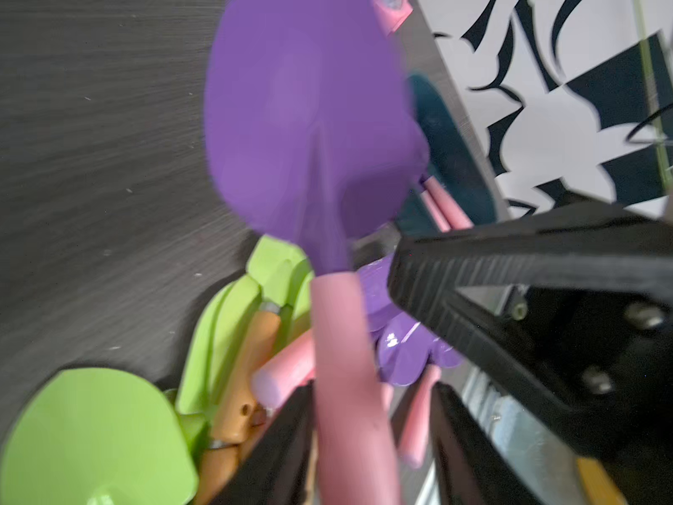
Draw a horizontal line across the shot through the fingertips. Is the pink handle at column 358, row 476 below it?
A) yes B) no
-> A
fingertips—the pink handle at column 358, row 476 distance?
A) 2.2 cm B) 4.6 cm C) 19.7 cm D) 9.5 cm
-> A
